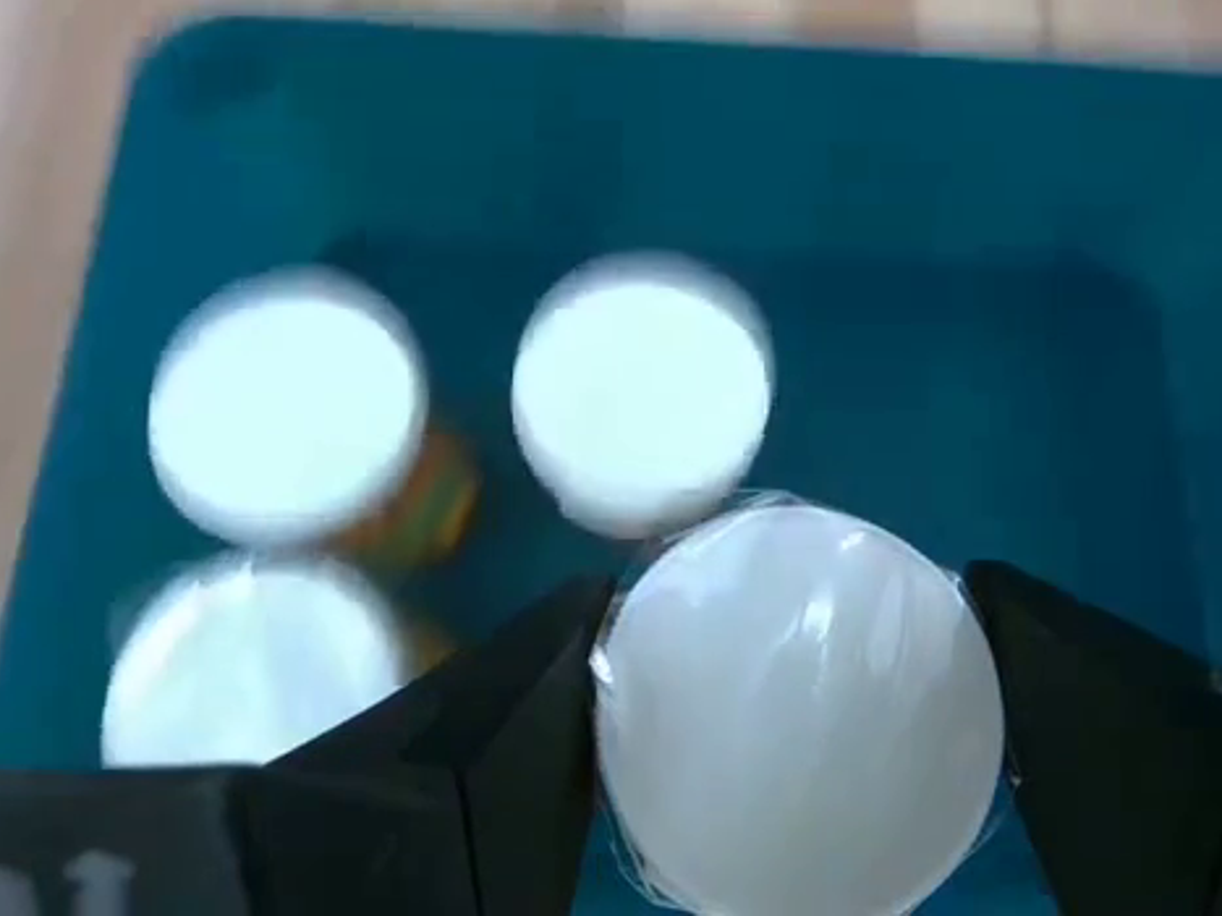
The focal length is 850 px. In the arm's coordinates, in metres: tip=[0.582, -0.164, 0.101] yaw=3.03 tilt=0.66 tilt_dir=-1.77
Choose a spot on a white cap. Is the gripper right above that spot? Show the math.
White cap: at (291, 383)
Spot straight below the gripper: (787, 601)
Offset right in the image ≈ -0.079 m
Offset up in the image ≈ 0.040 m
Image right, in the arm's axes = (cos(yaw), sin(yaw)) = (cos(3.03), sin(3.03)) = (-0.994, 0.111)
Image up, in the arm's axes = (-sin(yaw), cos(yaw)) = (-0.111, -0.994)
Move = offset right × image right + offset up × image up = -0.079 × (-0.994, 0.111) + 0.040 × (-0.111, -0.994) = (0.074, -0.049) m
Goal = tip + move = (0.582, -0.164) + (0.074, -0.049) = (0.656, -0.213) m
Distance to move = √(0.074² + (-0.049)²) = 0.089 m
Lined up (within 0.02 m)? 0.089 ≥ 0.02, so no
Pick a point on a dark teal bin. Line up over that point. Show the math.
Dark teal bin: at (1071, 260)
Spot straight below the gripper: (787, 601)
Offset right in the image ≈ 0.098 m
Offset up in the image ≈ 0.110 m
Image right, in the arm's axes = (cos(yaw), sin(yaw)) = (cos(3.03), sin(3.03)) = (-0.994, 0.111)
Image up, in the arm's axes = (-sin(yaw), cos(yaw)) = (-0.111, -0.994)
Move = offset right × image right + offset up × image up = 0.098 × (-0.994, 0.111) + 0.110 × (-0.111, -0.994) = (-0.110, -0.098) m
Goal = tip + move = (0.582, -0.164) + (-0.110, -0.098) = (0.472, -0.262) m
Distance to move = √((-0.110)² + (-0.098)²) = 0.147 m
Lined up before moving (within 0.02 m)? 0.147 ≥ 0.02, so no
